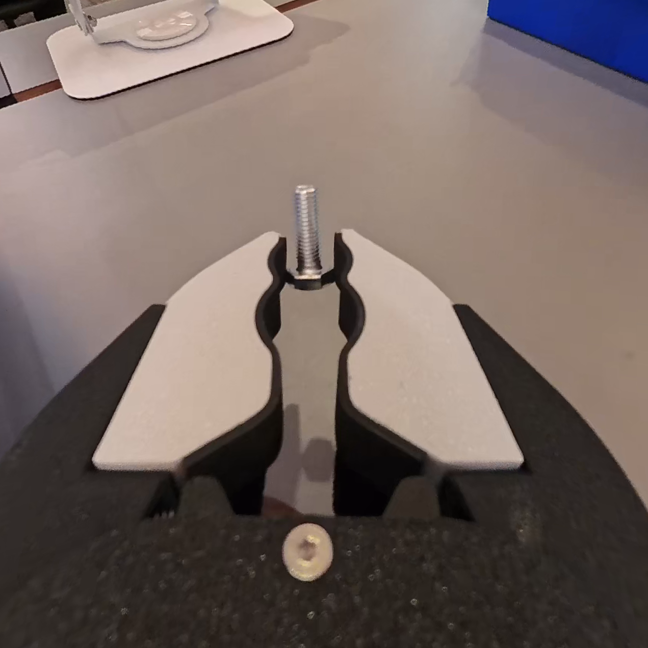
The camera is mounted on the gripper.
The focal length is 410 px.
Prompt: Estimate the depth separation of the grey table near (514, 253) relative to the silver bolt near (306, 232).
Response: 0.108 m more distance.

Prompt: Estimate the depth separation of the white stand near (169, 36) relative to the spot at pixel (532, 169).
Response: 0.101 m more distance.

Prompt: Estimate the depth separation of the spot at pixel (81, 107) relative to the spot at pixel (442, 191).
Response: 0.069 m more distance.

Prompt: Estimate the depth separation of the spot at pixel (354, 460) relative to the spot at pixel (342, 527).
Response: 0.024 m more distance.

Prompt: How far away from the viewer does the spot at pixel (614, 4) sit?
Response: Close to 0.279 m.

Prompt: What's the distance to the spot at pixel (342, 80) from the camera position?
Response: 0.323 m, roughly.

